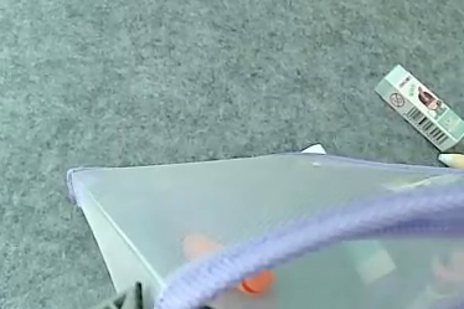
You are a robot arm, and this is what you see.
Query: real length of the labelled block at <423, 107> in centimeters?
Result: Estimated 6.1 cm.
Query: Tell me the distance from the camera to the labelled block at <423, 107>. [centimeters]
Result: The camera is 35.4 cm from the labelled block at <423, 107>.
